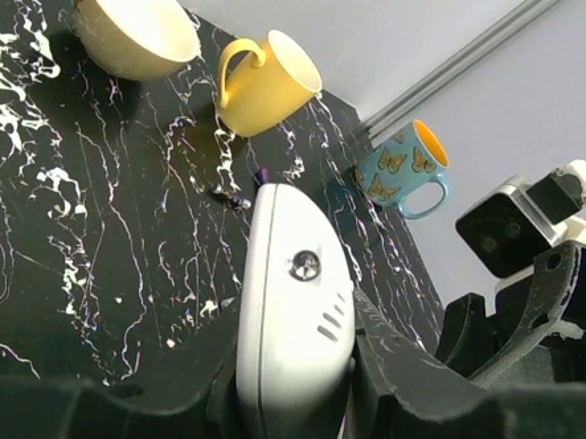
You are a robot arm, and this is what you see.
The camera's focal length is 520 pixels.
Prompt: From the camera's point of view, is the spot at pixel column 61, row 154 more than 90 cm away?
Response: nope

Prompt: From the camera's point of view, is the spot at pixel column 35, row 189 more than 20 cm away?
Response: yep

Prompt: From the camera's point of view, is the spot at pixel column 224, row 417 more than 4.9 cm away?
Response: yep

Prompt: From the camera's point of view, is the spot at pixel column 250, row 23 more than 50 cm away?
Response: yep

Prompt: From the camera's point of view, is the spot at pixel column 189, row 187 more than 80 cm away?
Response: nope

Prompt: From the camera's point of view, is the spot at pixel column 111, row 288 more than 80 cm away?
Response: nope

